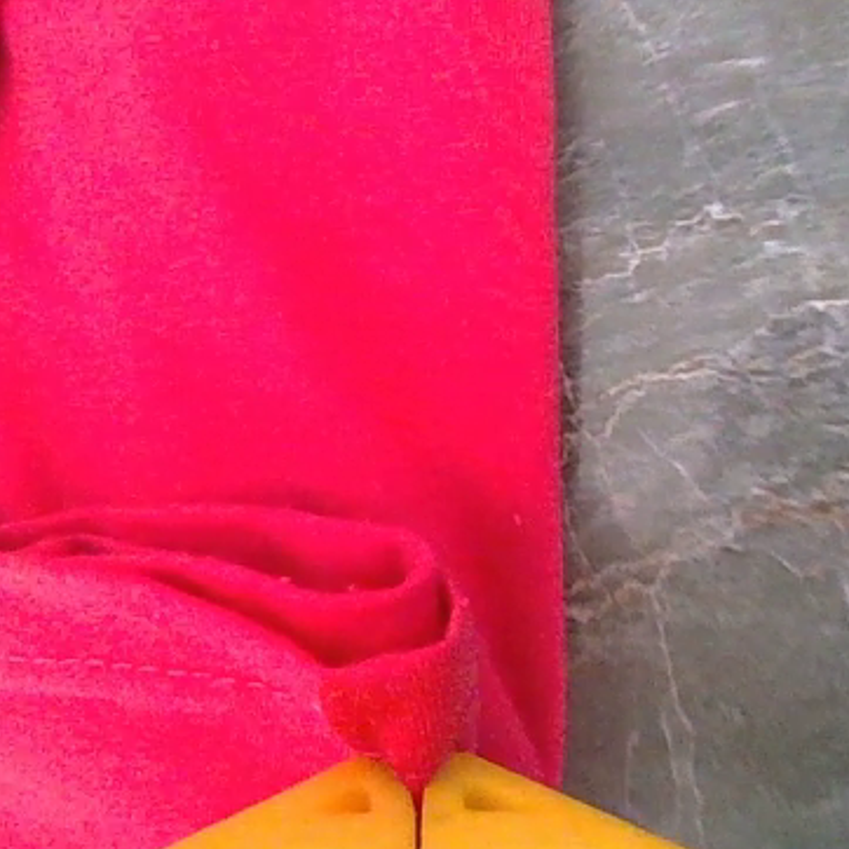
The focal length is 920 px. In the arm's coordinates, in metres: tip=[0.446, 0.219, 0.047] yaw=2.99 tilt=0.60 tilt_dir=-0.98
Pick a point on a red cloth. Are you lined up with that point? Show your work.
Red cloth: pixel (127, 233)
Where the gripper would land if it went straight down: (487, 745)
Error right in the picture: about -0.050 m
Error up in the picture: about 0.065 m
Picture right, in the arm's axes = (cos(yaw), sin(yaw)) = (cos(2.99), sin(2.99)) = (-0.989, 0.151)
Picture up, in the arm's axes = (-sin(yaw), cos(yaw)) = (-0.151, -0.989)
Move = error right * picture right + error up * picture up = -0.050 * (-0.989, 0.151) + 0.065 * (-0.151, -0.989) = (0.040, -0.072) m
Goal = tip + move = (0.446, 0.219) + (0.040, -0.072) = (0.486, 0.147) m
Length of the move = sqrt(0.040^2 + (-0.072)^2) = 0.082 m
Lined up (within 0.02 m)? 0.082 >= 0.02, so no
